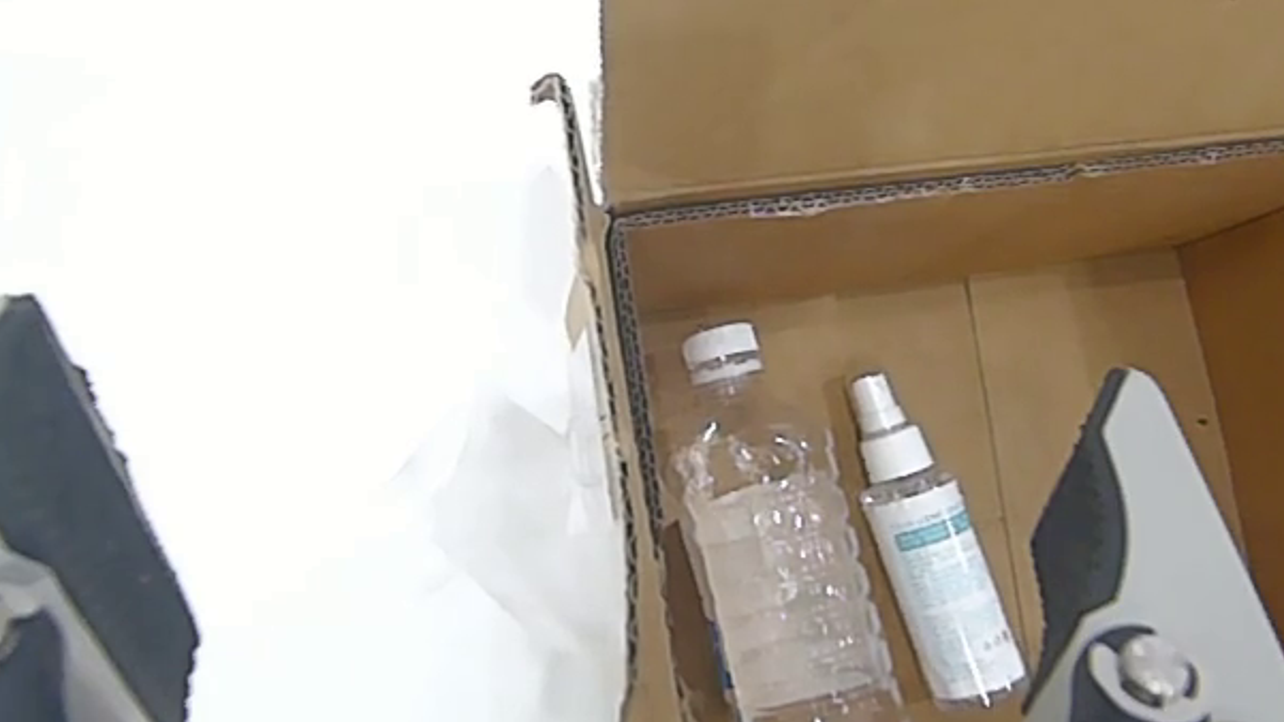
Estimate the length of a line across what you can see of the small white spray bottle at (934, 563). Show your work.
Actual size ≈ 14.0 cm
Edge pixels: (867, 375), (986, 707)
Size in pixels = √((986 − 867)² + (707 − 375)²) = 353 px
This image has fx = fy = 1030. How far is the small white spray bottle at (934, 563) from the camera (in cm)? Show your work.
Depth = focal length × actual size / size in pixels = 1030 × 14.0 / 353 = 40.8 cm
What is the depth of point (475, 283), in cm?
45.1
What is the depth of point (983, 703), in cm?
41.6
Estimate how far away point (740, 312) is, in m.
0.448
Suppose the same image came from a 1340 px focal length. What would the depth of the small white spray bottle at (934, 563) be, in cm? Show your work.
Depth = focal length × actual size / size in pixels = 1340 × 14.0 / 353 = 53.1 cm
